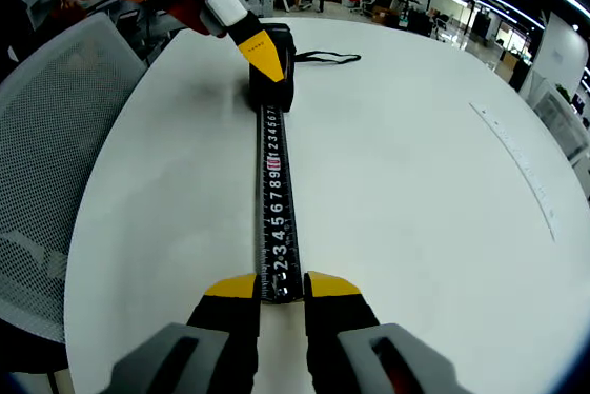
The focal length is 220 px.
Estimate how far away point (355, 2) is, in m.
3.69
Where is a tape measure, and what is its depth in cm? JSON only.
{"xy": [279, 271], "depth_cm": 11.4}
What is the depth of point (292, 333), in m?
0.11
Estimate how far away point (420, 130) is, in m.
0.23
